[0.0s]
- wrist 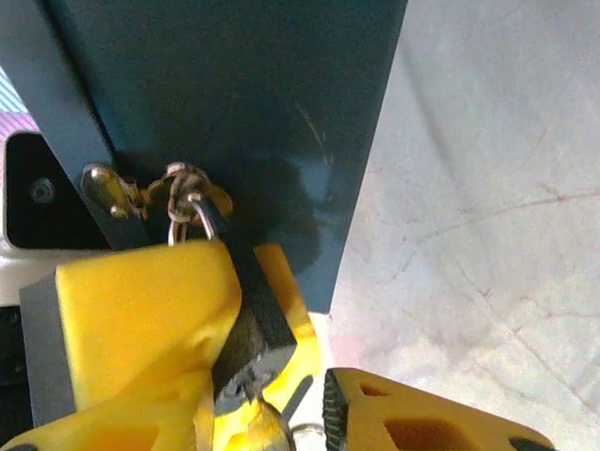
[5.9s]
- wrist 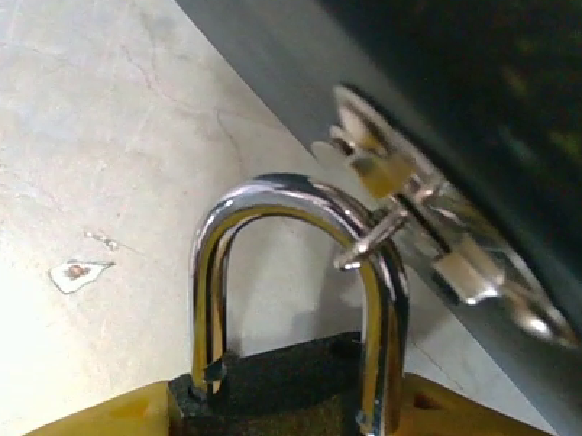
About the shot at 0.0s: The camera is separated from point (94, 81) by 88 mm.
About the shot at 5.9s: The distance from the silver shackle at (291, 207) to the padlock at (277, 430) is 31 mm.
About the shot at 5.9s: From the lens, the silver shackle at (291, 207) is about 74 mm away.
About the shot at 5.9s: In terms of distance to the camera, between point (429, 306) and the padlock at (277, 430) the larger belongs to point (429, 306).
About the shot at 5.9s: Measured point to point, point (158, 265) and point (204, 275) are 22 mm apart.
